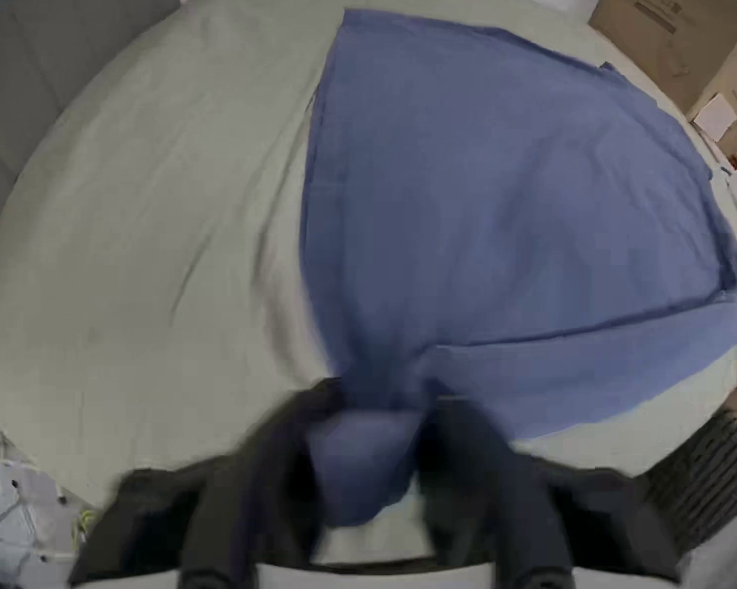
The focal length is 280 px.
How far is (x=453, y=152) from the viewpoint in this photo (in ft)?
0.543

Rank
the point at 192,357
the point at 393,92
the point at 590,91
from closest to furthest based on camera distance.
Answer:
1. the point at 192,357
2. the point at 393,92
3. the point at 590,91

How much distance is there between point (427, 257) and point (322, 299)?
0.059 m

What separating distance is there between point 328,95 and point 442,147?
0.102 meters

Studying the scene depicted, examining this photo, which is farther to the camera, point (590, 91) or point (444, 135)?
point (590, 91)

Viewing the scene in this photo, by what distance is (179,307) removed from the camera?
0.131 metres

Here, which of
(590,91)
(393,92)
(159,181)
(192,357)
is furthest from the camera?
(590,91)

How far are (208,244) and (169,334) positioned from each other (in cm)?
5.5

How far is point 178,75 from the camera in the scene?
0.208 metres

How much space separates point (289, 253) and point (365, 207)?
1.95 inches

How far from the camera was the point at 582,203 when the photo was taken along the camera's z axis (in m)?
0.157

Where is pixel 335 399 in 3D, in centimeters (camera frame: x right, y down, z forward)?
(-1.2, 3.8, 9.8)

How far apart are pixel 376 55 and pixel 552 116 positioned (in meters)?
0.182

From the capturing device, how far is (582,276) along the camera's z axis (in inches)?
5.63

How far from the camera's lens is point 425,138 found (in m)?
0.169

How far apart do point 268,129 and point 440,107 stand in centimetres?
13.2

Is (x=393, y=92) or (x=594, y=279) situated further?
(x=393, y=92)

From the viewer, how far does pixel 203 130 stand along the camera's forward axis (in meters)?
0.173

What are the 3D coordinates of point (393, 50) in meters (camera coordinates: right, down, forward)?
(0.025, -0.248, 0.214)

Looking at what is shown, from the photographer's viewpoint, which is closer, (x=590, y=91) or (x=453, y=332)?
(x=453, y=332)

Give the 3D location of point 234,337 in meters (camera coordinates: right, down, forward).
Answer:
(-0.066, 0.022, 0.128)

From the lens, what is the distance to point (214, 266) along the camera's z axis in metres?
0.139

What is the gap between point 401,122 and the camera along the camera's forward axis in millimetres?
174
